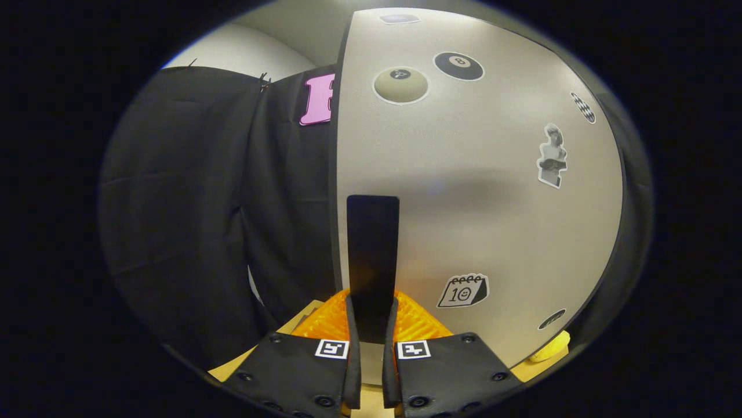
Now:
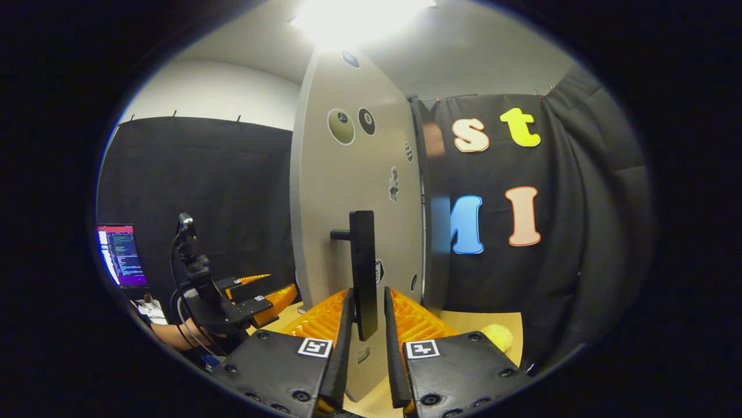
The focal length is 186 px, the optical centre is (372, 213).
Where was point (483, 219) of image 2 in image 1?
hidden
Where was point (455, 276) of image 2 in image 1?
hidden
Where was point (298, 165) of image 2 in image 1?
moved
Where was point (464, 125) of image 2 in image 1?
hidden
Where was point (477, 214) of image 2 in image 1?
hidden
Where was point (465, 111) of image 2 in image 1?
hidden
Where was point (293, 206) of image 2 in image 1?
moved
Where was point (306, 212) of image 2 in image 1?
moved
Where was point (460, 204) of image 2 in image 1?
hidden
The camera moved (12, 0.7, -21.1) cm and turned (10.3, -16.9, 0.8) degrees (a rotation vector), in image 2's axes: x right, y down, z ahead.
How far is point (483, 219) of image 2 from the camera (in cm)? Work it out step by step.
Match in image 1: hidden, so can't triangulate
Estimated depth ≈ 75.7 cm
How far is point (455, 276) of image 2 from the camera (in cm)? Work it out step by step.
Match in image 1: hidden, so can't triangulate
Estimated depth ≈ 80.1 cm
